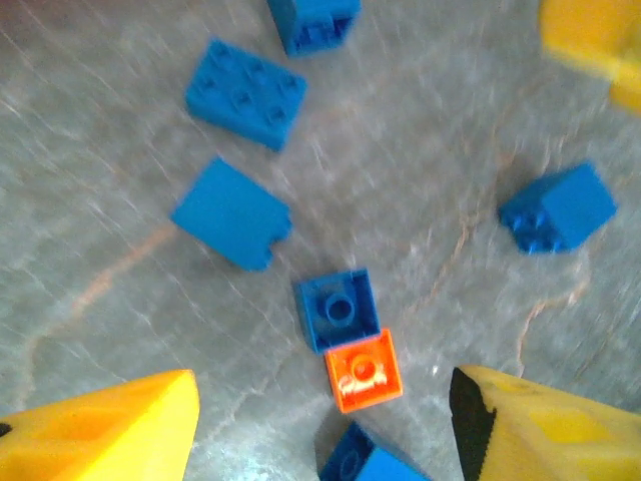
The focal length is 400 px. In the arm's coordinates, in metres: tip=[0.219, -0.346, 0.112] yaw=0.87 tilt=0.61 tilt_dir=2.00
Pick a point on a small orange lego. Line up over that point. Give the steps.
Small orange lego: at (362, 368)
Going straight down, the gripper lands at: (265, 333)
Offset right in the picture: about 0.045 m
Offset up in the picture: about -0.017 m
Picture right, in the arm's axes = (cos(yaw), sin(yaw)) = (cos(0.87), sin(0.87)) = (0.645, 0.764)
Picture up, in the arm's axes = (-sin(yaw), cos(yaw)) = (-0.764, 0.645)
Move = offset right * picture right + offset up * picture up = 0.045 * (0.645, 0.764) + (-0.017) * (-0.764, 0.645) = (0.042, 0.023) m
Goal = tip + move = (0.219, -0.346) + (0.042, 0.023) = (0.261, -0.323) m
Length of the move = sqrt(0.042^2 + 0.023^2) = 0.048 m
Lined up already (within 0.02 m)? 0.048 >= 0.02, so no
